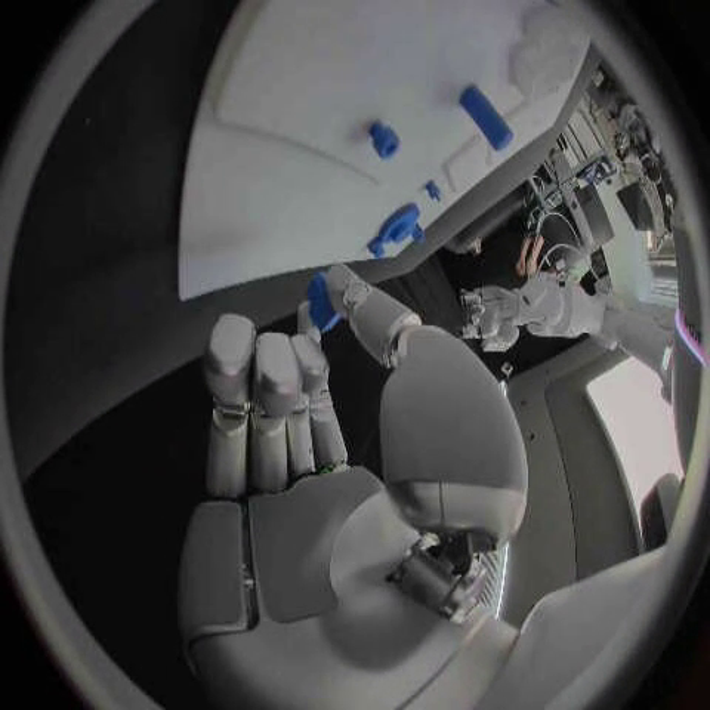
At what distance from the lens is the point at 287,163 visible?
0.08m

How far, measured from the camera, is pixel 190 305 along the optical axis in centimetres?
13.4

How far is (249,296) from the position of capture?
7.70 inches

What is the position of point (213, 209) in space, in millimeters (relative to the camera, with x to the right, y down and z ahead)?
(-70, -60, 78)

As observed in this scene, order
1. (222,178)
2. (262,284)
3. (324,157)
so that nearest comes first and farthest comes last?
(222,178)
(324,157)
(262,284)

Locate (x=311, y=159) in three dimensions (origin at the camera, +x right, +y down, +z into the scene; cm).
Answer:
(-2.1, -8.7, 9.0)

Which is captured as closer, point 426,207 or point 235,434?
point 235,434

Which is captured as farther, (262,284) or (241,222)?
(262,284)

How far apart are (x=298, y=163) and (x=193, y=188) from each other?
0.06 metres

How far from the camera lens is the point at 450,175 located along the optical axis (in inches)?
7.00

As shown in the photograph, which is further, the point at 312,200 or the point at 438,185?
the point at 438,185

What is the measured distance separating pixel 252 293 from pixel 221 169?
140mm

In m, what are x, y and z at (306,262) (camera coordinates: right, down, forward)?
(-0.045, -0.079, 0.202)

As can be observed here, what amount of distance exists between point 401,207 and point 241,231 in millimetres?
185

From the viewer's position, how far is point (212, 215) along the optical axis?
0.08 meters

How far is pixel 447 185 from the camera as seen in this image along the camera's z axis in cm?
21.4

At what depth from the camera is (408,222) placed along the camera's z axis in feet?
0.72

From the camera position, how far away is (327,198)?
130mm

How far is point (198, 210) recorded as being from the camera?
7.2cm

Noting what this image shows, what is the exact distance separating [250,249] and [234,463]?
115 mm

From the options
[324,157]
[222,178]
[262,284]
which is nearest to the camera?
[222,178]
